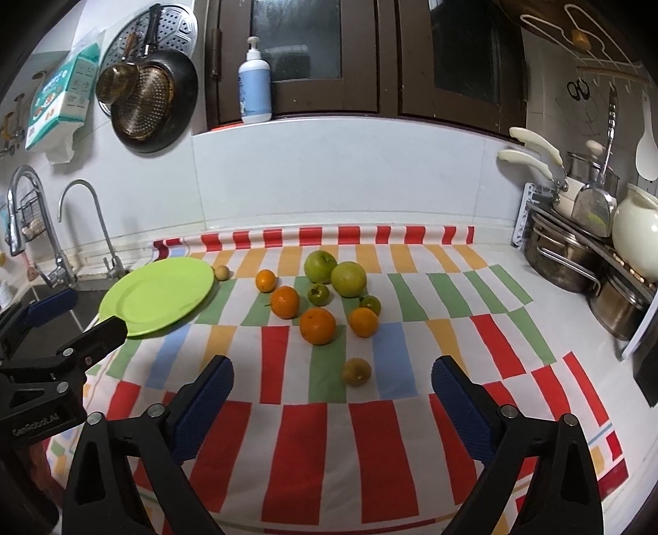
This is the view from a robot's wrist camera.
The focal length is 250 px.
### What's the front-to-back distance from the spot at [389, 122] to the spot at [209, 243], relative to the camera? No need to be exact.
around 4 inches

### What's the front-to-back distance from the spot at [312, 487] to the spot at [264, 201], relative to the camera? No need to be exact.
around 13 inches

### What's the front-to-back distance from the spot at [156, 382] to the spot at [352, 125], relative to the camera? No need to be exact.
around 7 inches

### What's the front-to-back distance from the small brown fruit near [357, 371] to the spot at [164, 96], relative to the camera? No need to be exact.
around 2 inches

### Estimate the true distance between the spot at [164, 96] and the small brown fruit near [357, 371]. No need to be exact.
around 21 inches

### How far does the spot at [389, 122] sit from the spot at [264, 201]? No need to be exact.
around 11 inches

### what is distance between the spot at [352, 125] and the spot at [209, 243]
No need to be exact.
around 15 inches

